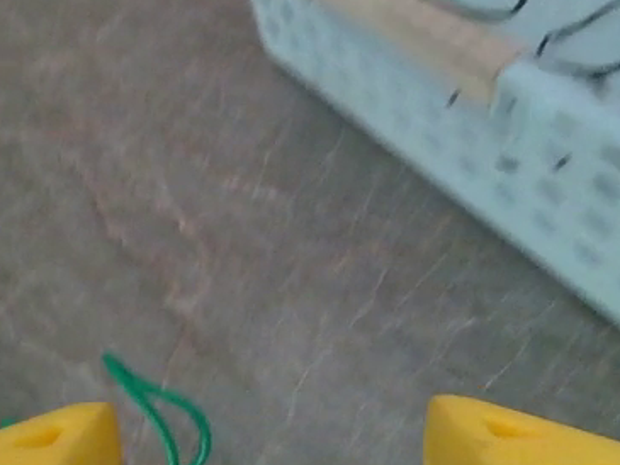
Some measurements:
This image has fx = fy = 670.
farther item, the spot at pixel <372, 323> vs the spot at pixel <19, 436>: The spot at pixel <372, 323>
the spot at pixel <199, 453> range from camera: 196 mm
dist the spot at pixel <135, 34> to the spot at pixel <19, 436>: 267 mm
